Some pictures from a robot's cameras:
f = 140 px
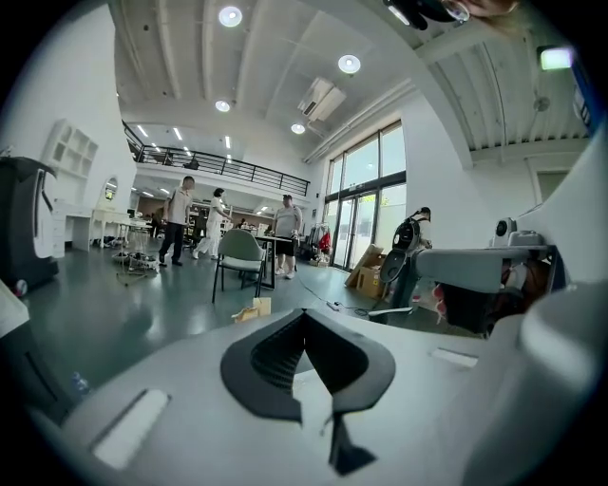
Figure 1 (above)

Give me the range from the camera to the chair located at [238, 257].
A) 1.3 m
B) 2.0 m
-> A
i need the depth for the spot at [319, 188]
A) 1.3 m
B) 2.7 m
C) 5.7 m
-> C
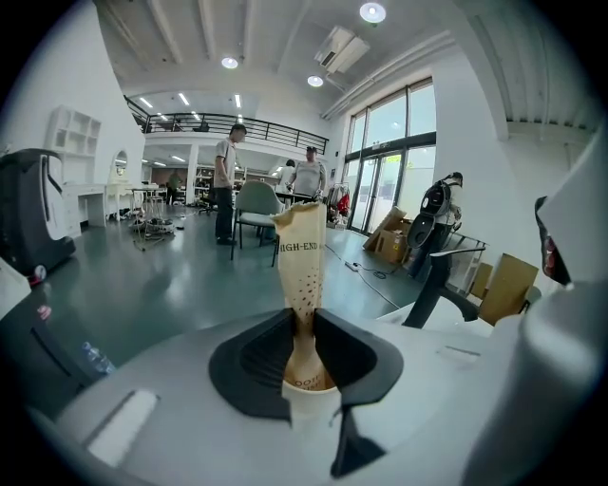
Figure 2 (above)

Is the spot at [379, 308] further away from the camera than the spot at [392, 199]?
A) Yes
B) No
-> B
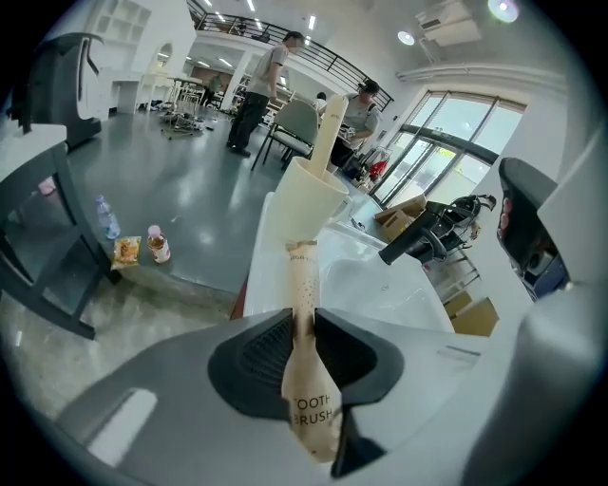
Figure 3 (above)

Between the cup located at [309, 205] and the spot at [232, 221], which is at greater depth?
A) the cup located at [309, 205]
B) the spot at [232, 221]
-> B
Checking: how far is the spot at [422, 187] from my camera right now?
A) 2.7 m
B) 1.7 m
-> A
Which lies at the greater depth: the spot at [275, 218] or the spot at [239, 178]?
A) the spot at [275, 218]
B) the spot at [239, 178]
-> B
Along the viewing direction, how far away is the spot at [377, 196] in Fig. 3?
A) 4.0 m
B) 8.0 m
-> A
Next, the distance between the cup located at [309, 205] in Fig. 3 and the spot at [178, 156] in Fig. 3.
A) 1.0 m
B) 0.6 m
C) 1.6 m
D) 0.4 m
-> C
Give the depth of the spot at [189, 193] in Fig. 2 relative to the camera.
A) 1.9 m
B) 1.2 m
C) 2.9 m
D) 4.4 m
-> D
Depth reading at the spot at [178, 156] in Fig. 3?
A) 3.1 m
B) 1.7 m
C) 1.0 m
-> C
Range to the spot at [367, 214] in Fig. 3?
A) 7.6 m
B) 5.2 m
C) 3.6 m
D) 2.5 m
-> D
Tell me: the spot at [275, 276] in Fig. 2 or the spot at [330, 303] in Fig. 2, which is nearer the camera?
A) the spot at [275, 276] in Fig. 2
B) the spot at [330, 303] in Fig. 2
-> B
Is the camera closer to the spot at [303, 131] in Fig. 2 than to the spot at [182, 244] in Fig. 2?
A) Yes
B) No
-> B
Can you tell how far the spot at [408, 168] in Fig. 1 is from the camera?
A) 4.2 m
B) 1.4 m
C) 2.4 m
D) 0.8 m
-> C
